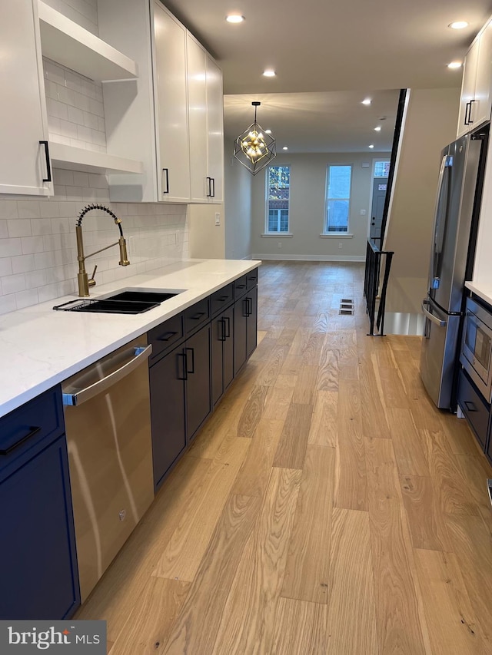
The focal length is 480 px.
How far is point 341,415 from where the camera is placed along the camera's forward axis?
3225 mm

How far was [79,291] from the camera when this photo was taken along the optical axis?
2.34 metres

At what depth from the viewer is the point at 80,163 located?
6.54 feet

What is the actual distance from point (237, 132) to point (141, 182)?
6.83 meters

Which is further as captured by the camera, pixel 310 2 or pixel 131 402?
pixel 310 2

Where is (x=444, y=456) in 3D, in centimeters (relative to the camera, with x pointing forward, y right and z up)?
(269, 112, -73)

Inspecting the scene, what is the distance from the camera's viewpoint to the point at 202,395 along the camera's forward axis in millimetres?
2705

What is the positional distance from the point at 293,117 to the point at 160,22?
16.9ft

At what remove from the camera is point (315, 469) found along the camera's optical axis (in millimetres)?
2547

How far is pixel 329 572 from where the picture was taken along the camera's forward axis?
180 centimetres

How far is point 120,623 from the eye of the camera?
61.9 inches

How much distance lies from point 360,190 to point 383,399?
31.1 ft

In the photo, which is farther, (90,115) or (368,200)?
(368,200)

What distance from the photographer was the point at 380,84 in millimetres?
4422

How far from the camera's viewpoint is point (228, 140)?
9.62 meters

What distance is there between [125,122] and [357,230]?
1023 centimetres

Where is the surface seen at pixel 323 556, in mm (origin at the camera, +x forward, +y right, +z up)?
(1892, 306, -907)

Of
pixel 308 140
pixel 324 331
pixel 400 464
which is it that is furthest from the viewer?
pixel 308 140

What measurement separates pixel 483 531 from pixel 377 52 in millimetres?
3316

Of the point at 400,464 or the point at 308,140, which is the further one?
the point at 308,140

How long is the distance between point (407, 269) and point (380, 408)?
3828mm

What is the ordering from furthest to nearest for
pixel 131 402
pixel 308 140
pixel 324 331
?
pixel 308 140
pixel 324 331
pixel 131 402

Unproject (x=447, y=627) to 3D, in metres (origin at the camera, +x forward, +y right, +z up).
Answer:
(1.56, 0.66, -0.98)
